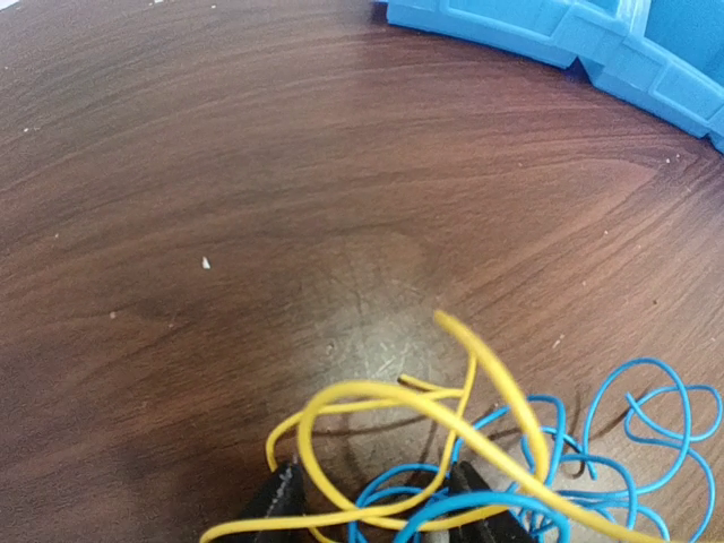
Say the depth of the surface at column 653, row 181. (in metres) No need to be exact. 0.18 metres
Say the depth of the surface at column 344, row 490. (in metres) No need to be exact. 0.10 metres
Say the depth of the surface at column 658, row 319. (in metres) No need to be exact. 0.14 metres
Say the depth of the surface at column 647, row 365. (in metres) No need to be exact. 0.13 metres
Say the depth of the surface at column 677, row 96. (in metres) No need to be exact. 0.19 metres
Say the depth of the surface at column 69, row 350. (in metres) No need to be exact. 0.10 metres
